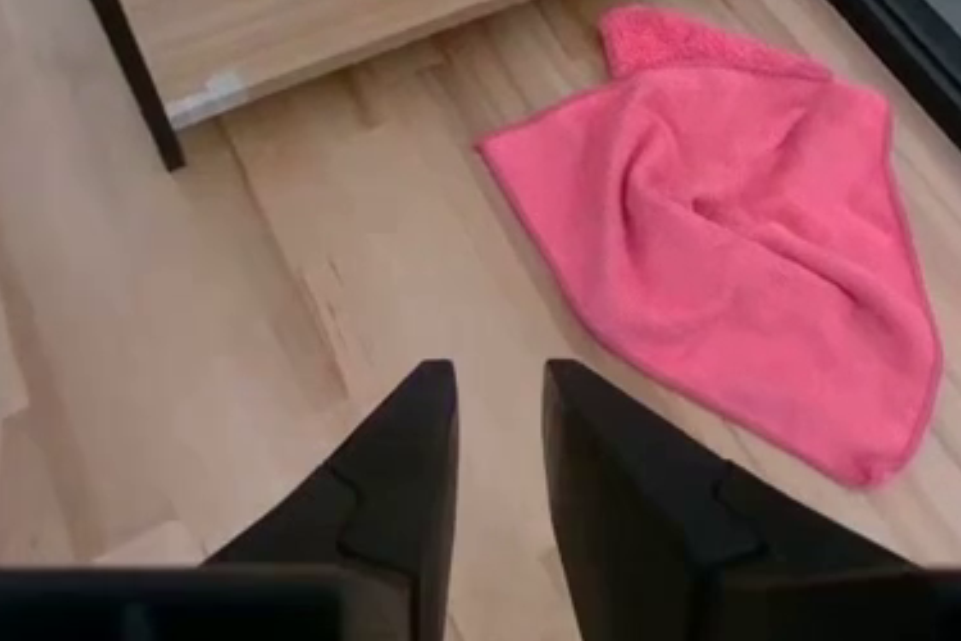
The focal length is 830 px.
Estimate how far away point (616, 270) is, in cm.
42.4
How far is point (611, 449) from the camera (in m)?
0.080
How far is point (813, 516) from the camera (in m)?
0.066
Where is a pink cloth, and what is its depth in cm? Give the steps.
Position in the image: (698, 183)
Endpoints: (547, 113), (936, 331)
Size in the image = √((936 - 547)² + (331 - 113)²) = 446 px
Actual size ≈ 23.4 cm
Depth = focal length × actual size / size in the image = 830 × 23.4 / 446 = 43.5 cm
